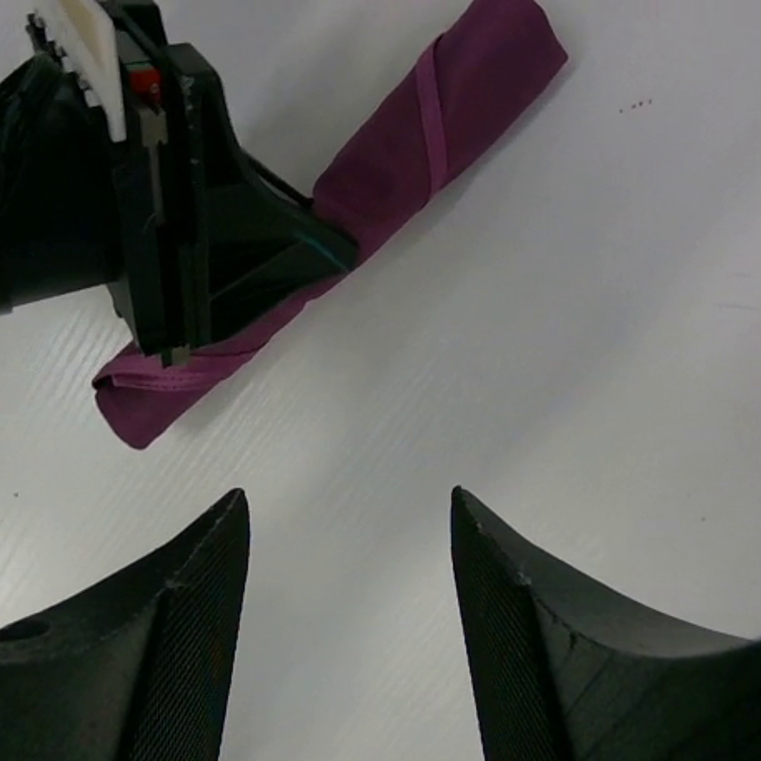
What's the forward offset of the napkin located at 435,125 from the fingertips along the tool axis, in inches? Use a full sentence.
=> For the fingertips to be even with the napkin located at 435,125, the arm must advance 7.1 inches.
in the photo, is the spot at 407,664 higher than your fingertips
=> No.
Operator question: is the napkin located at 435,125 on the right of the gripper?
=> Yes.
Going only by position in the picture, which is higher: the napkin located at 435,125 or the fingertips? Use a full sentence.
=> In the picture, the napkin located at 435,125 appears higher than the fingertips.
